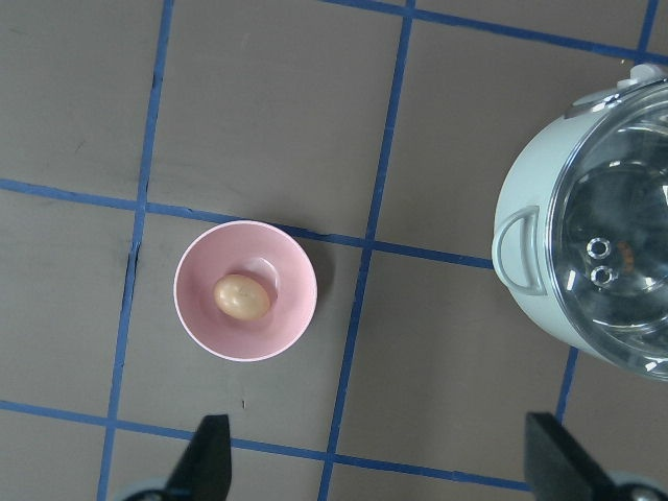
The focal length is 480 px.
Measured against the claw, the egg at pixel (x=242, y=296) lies left.
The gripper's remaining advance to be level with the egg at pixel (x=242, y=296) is 316 mm.
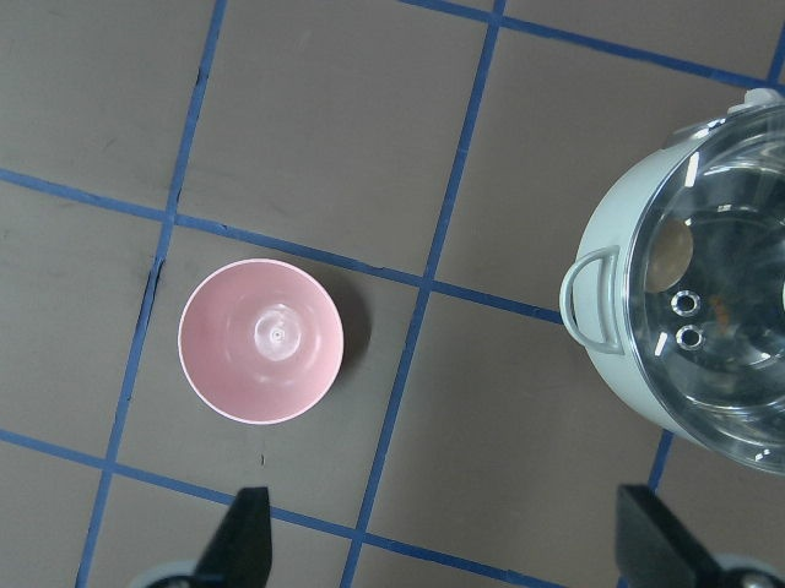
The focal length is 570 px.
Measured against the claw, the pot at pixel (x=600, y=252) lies right.
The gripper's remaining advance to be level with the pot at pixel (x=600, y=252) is 229 mm.
